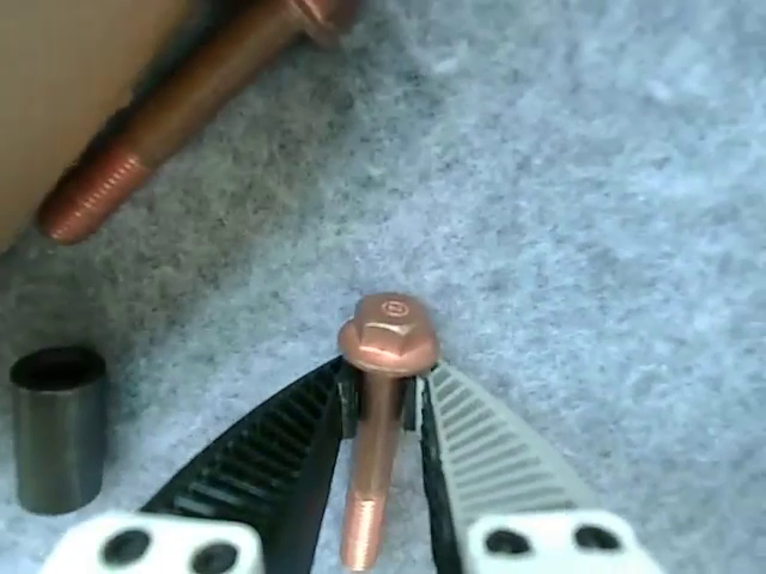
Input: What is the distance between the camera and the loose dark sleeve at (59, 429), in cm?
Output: 11.2 centimeters.
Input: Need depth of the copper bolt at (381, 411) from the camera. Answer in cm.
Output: 11.3 centimeters.
